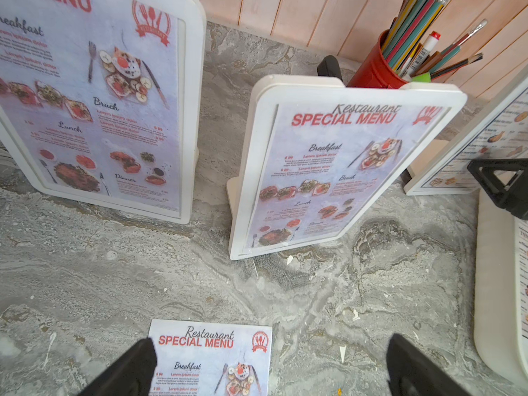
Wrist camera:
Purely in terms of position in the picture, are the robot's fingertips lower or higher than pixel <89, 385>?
The robot's fingertips are higher in the picture.
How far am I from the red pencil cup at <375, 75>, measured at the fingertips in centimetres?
Measured at the fingertips, my distance to the red pencil cup at <375, 75> is 35.7cm.
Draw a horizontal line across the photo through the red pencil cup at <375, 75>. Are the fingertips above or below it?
The fingertips appear below the red pencil cup at <375, 75> in the photo.
